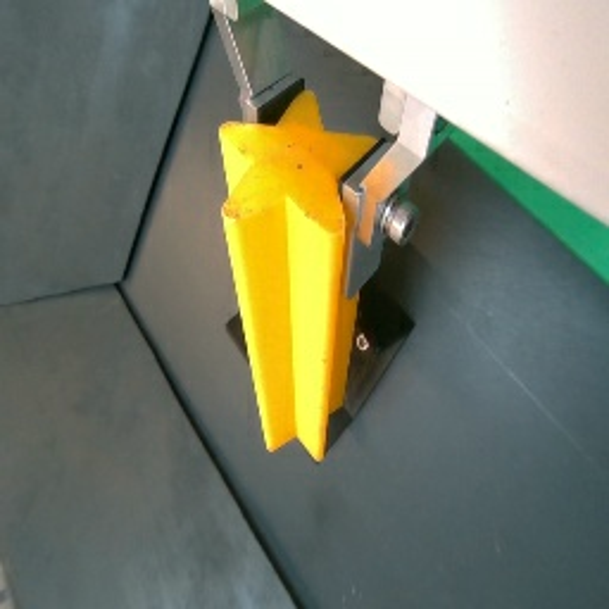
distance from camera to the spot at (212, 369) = 16 in
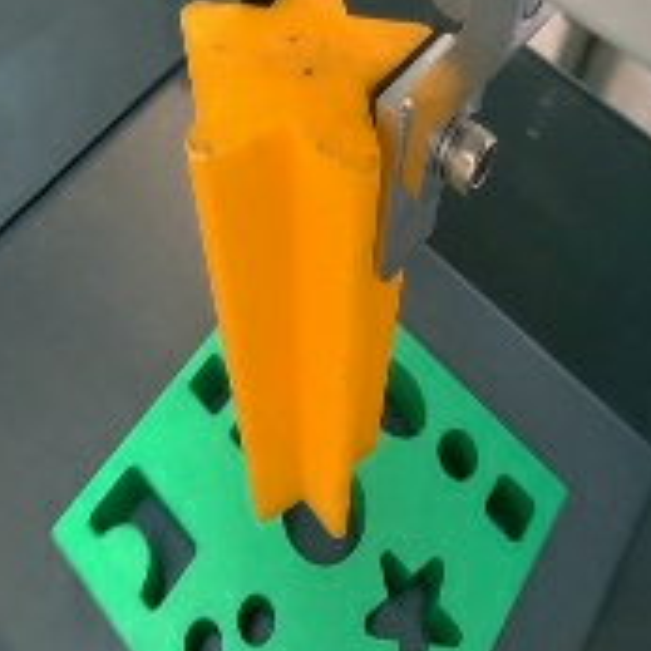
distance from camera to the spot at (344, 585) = 14 in
